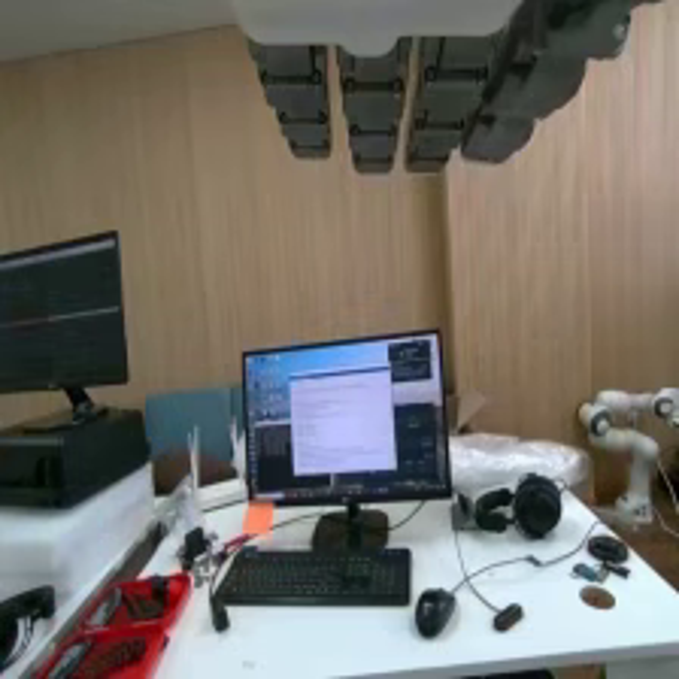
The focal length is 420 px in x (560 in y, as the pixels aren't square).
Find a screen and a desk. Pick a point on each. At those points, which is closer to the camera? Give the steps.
Screen: pixel (344, 425), depth ≈ 108.8 cm
Desk: pixel (304, 628), depth ≈ 82.3 cm
Compare the depths: 82.3 < 108.8
Closer: desk
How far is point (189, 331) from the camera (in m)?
2.772
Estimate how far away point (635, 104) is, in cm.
251.3
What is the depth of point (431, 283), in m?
2.731
